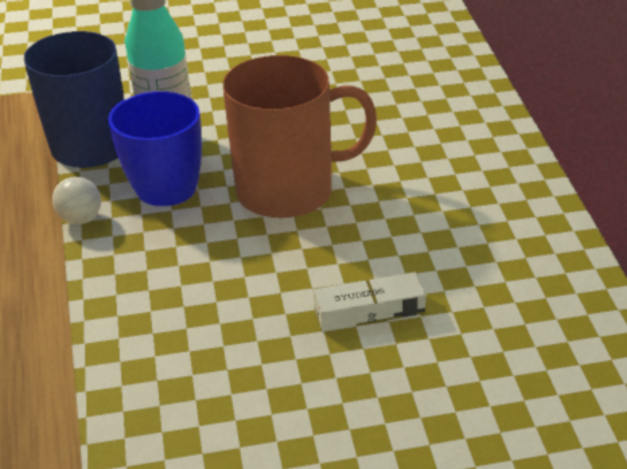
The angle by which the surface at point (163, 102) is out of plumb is 1°.
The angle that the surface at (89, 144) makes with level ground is 87°.
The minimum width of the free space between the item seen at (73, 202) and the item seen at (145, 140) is 1.1 inches.
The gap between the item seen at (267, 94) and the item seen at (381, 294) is 4.7 inches.
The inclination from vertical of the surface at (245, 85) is 0°.
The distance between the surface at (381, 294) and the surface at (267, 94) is 9.2 inches.
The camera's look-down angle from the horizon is 38°.
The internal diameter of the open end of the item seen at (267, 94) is 3.4 inches.
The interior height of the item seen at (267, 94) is 4.1 inches.
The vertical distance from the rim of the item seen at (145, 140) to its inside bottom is 2.9 inches.
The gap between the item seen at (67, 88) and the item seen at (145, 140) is 1.1 inches.
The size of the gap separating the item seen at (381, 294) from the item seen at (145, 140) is 6.9 inches.
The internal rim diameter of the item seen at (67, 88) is 3.0 inches.
